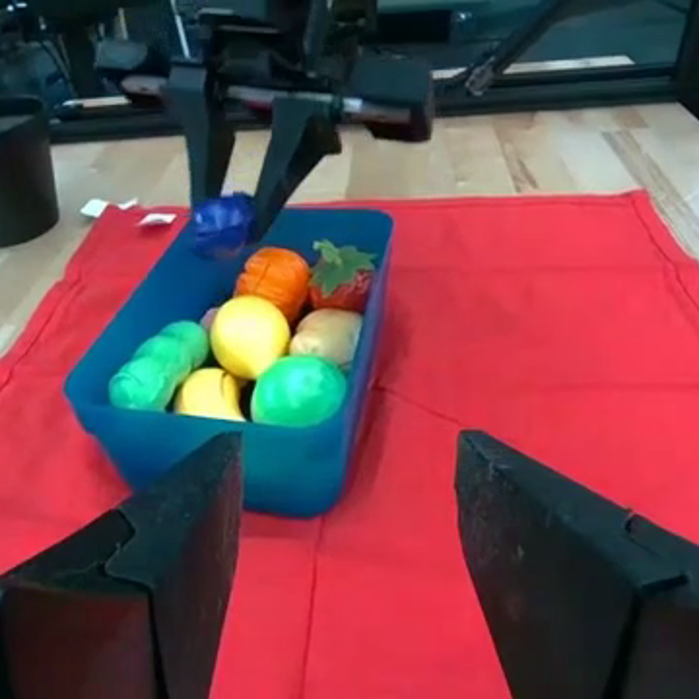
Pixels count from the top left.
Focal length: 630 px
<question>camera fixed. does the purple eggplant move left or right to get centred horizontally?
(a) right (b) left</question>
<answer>(a)</answer>
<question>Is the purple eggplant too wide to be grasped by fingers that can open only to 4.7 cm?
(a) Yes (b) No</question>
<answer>(b)</answer>
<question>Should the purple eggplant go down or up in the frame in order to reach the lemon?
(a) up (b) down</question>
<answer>(b)</answer>
